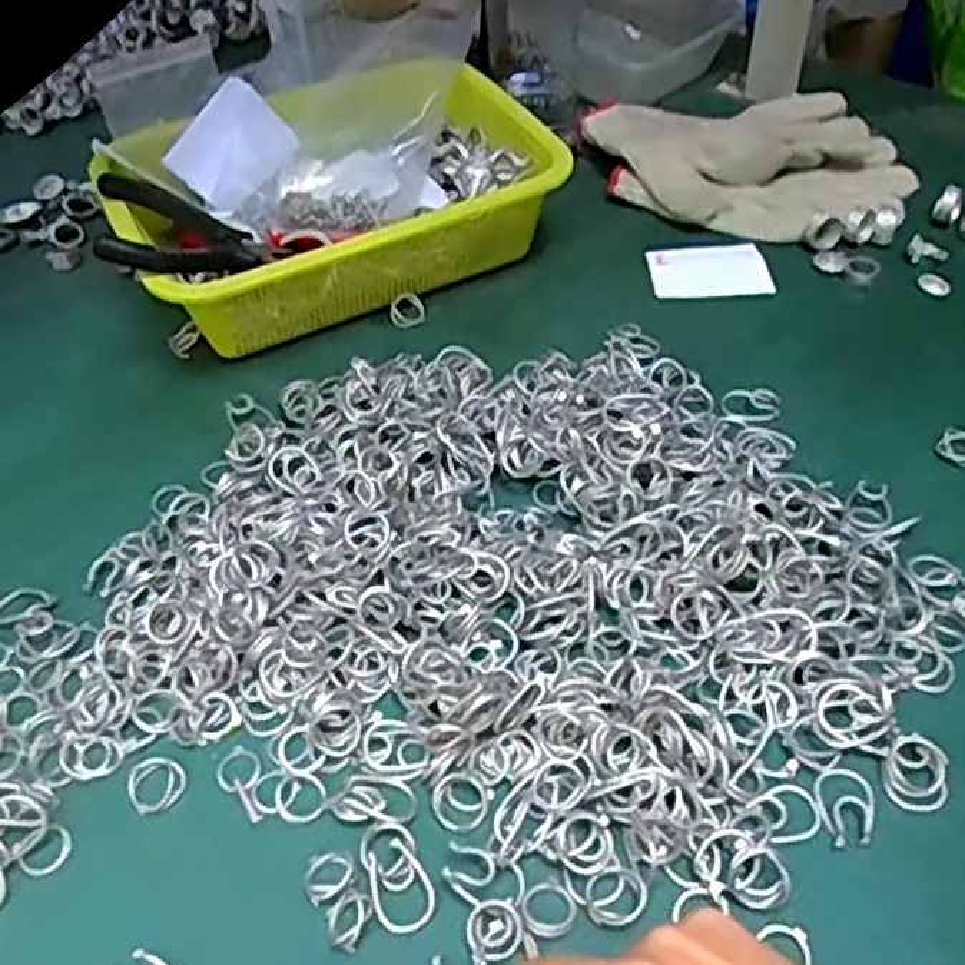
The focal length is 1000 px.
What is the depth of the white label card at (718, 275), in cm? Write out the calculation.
Endpoints: (649, 277), (769, 270)
Real size ~ 7.8 cm
Size in the image = sqrt((769 - 649)**2 + (277 - 270)**2) = 120 px
Depth = focal length * real size / size in the image = 1000 * 7.8 / 120 = 65.0 cm
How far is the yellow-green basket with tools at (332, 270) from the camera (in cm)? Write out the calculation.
Endpoints: (137, 279), (556, 134)
Real size ~ 28.5 cm
Size in the image = sqrt((556 - 137)**2 + (279 - 134)**2) = 443 px
Depth = focal length * real size / size in the image = 1000 * 28.5 / 443 = 64.3 cm
